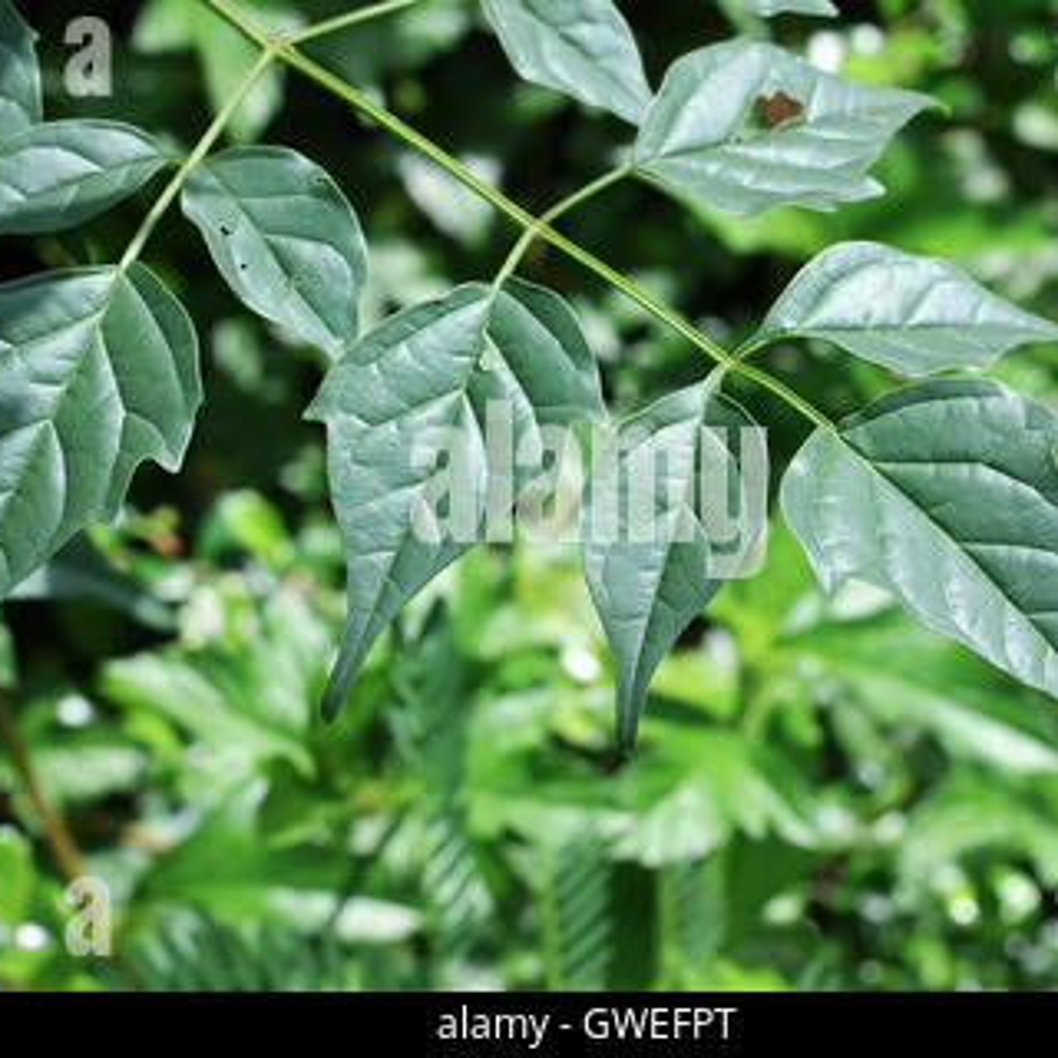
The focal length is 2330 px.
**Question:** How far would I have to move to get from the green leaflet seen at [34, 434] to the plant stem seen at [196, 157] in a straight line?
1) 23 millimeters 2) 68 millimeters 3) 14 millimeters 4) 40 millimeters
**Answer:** 4)

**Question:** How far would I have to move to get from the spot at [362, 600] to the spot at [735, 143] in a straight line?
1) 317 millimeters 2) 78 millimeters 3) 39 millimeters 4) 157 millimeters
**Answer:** 2)

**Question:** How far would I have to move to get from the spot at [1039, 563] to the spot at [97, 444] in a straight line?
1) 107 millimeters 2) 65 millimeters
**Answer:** 1)

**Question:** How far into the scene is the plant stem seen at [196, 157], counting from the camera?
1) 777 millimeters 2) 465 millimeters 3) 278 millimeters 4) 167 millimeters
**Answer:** 3)

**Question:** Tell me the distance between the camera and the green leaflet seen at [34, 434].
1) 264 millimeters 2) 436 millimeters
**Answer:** 1)

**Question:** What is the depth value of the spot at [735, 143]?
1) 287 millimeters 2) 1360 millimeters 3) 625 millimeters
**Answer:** 1)

